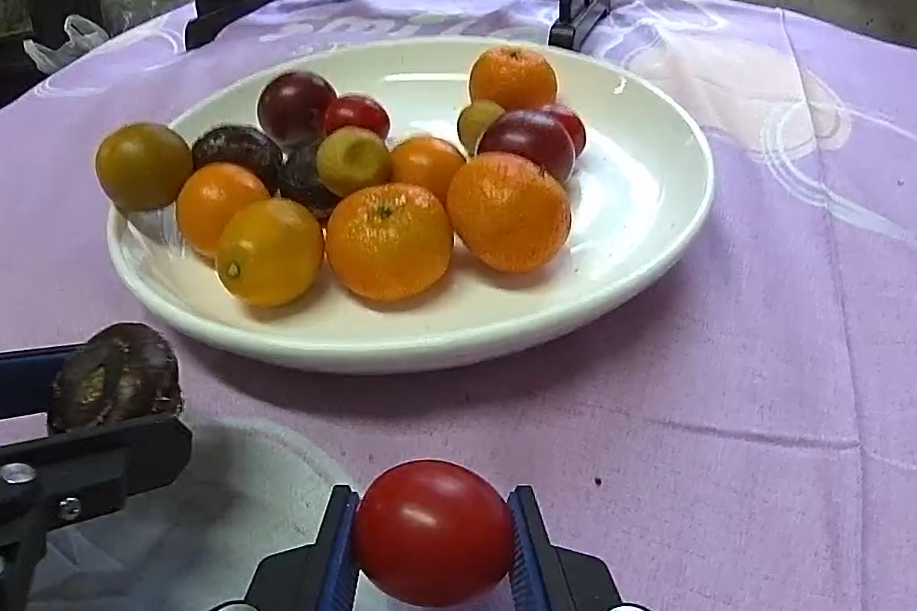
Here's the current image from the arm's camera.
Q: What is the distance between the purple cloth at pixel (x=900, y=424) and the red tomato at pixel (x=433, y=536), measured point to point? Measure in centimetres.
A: 17.0 cm
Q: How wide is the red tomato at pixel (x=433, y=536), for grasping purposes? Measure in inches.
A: 1.1 in
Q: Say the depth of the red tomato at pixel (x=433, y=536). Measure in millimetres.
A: 104 mm
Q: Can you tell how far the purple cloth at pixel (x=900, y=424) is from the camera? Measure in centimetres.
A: 16.5 cm
